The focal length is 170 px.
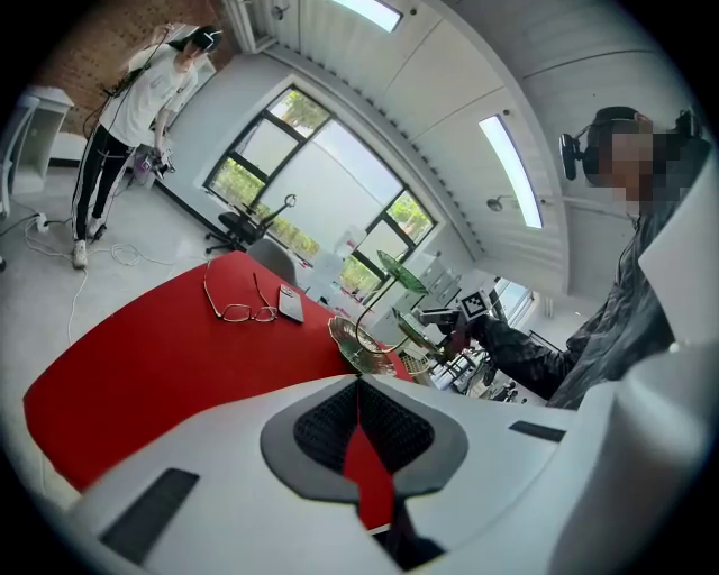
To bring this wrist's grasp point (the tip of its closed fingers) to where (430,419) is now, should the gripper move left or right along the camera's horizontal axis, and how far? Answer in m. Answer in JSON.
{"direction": "right", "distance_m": 0.027}

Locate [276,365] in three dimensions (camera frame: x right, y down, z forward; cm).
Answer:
(-14.1, 13.2, 26.7)

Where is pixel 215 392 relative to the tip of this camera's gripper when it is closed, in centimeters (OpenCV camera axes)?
(-18.1, 7.2, 4.2)

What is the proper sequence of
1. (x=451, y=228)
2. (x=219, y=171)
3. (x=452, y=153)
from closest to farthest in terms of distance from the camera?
(x=452, y=153)
(x=219, y=171)
(x=451, y=228)

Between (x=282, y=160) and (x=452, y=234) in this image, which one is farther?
(x=452, y=234)

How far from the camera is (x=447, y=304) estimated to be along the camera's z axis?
9.621ft

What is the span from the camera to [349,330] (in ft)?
1.789

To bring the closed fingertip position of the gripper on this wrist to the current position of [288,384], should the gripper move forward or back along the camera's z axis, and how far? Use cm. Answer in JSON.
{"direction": "forward", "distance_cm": 14.0}

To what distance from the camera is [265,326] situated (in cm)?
32.6

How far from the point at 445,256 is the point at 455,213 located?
0.822 m

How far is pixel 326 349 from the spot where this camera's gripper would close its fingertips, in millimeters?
338

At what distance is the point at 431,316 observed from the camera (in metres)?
0.465

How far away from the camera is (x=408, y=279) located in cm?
38.3

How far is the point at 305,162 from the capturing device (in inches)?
88.84

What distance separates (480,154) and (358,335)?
244.8cm

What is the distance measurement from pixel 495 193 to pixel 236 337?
2.912 metres

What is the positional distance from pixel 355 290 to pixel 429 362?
8.208 feet

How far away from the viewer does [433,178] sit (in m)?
2.349

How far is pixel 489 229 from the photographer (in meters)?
2.430

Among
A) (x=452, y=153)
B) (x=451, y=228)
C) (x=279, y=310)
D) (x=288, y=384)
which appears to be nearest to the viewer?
(x=288, y=384)

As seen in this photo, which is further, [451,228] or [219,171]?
[451,228]

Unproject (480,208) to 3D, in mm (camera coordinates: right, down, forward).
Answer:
(1966, -1313, 2221)

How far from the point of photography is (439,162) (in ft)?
6.695

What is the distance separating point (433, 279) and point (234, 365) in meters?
2.869

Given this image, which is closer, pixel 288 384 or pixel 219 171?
pixel 288 384

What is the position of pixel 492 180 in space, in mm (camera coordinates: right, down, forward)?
(1732, -1411, 1609)

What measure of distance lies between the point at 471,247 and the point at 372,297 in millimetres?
2255
